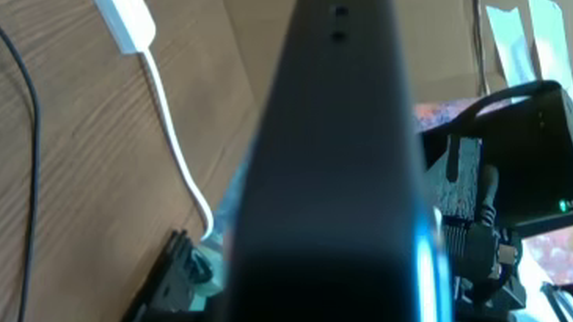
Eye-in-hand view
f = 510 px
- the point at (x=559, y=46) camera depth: 0.844 metres.
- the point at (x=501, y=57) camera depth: 0.875 metres.
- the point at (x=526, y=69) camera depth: 0.879 metres.
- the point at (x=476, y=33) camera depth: 0.860 metres.
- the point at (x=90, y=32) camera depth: 0.570 metres.
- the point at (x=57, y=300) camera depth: 0.499 metres.
